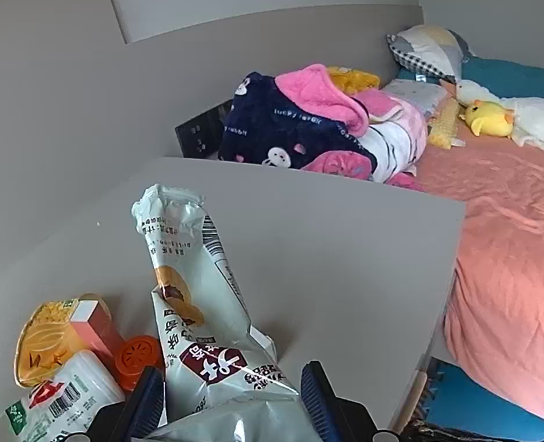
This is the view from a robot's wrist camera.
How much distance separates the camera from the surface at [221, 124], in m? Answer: about 0.71 meters
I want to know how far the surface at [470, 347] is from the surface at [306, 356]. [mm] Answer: about 728 millimeters
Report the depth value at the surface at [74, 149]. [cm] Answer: about 47 centimeters
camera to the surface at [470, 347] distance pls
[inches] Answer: about 30 inches
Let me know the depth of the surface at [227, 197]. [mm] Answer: about 440 millimeters
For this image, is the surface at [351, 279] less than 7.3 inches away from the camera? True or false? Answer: false
